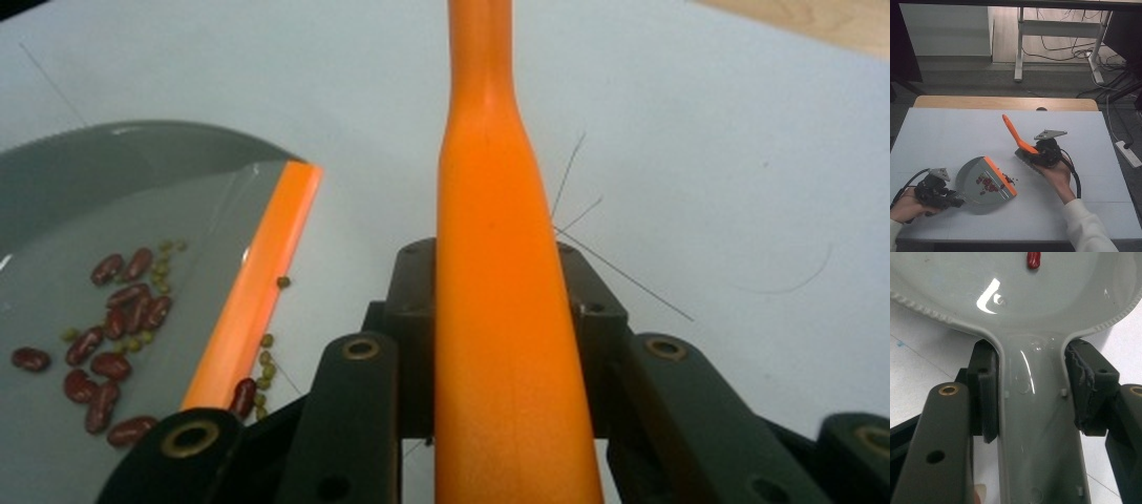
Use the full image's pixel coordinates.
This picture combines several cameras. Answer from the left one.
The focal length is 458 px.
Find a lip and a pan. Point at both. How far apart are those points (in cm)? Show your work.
Lip: pixel (259, 279), depth ≈ 18.4 cm
Pan: pixel (85, 211), depth ≈ 22.3 cm
Offset across the image ≈ 10.7 cm
Depth offset = 22.3 − 18.4 = 3.9 cm
Distance = √(offset across the image² + depth offset²) = √(10.7² + 3.9²) = 11.4 cm
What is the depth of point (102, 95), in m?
0.275
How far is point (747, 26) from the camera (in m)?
0.250
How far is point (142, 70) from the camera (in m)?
0.285
